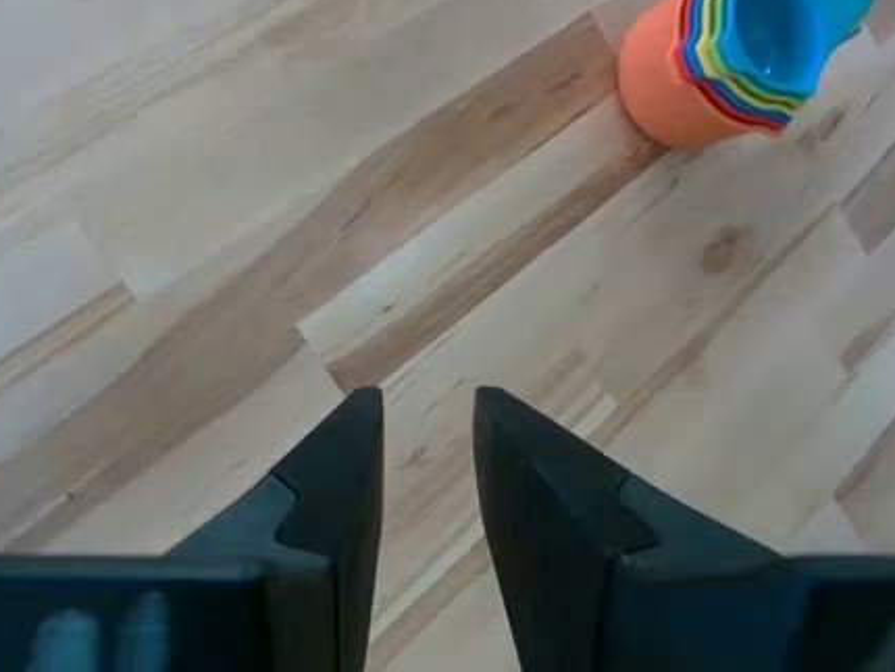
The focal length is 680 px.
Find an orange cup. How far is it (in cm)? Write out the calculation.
Position in the image: (673, 113)
Edges: (644, 15), (700, 144)
Size in the image = √((700 - 644)² + (144 - 15)²) = 141 px
Real size ≈ 7.3 cm
Distance = focal length × real size / size in the image = 680 × 7.3 / 141 = 35.2 cm
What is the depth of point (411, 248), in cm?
31.7
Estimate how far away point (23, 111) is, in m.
0.266
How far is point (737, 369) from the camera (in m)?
0.376
